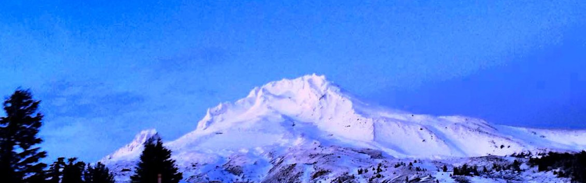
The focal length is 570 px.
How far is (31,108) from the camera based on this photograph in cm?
2573

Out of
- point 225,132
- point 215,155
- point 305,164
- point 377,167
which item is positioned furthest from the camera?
point 225,132

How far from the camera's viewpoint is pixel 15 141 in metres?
25.2

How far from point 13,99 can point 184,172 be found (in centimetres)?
3057

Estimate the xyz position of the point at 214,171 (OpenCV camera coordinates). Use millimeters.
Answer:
(-7639, 7818, 55562)

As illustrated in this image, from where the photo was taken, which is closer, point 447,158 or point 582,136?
point 447,158

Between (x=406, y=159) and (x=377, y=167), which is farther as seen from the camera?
(x=406, y=159)

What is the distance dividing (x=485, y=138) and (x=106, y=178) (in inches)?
1894

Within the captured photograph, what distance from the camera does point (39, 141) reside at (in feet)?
84.0

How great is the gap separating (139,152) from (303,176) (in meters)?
32.3

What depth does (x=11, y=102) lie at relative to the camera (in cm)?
2539

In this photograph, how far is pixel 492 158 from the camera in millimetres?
43156

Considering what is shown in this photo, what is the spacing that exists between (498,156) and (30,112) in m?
38.5

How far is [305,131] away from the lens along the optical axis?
252ft

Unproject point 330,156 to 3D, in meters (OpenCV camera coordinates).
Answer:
(3.58, 6.28, 54.59)

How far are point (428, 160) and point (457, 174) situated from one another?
93.8 feet

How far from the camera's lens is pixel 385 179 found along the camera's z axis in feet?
100.0

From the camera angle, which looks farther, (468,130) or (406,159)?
(468,130)

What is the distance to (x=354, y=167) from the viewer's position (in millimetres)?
48406

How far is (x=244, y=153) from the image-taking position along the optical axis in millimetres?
64688

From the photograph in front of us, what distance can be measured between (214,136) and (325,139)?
51.2ft

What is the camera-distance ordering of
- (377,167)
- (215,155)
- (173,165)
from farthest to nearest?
(215,155) → (377,167) → (173,165)

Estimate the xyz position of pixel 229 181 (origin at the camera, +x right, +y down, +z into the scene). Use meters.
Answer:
(-5.91, 8.31, 52.84)
